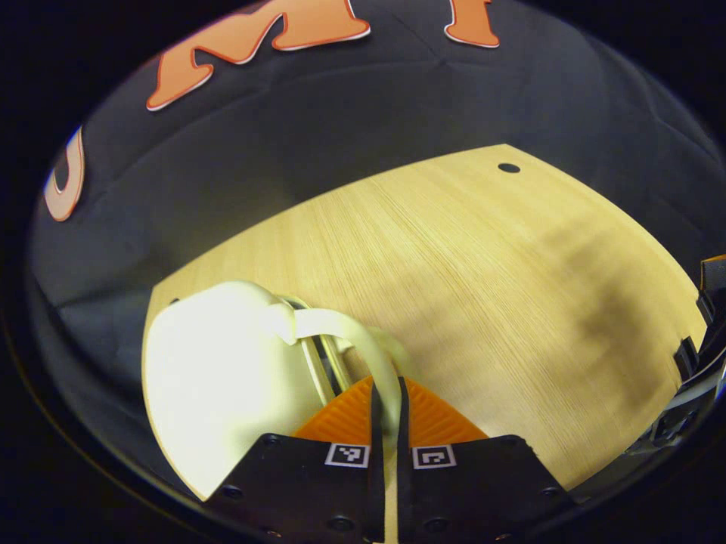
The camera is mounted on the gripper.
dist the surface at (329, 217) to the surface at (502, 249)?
33.5 centimetres
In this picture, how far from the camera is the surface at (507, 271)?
30.0 centimetres
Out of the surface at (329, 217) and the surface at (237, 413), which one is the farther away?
The surface at (329, 217)
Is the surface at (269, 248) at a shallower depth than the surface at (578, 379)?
No
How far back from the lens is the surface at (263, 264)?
44.8 centimetres
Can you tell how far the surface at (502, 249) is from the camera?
32.5 centimetres
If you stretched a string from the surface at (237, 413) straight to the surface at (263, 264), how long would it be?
36.0 centimetres
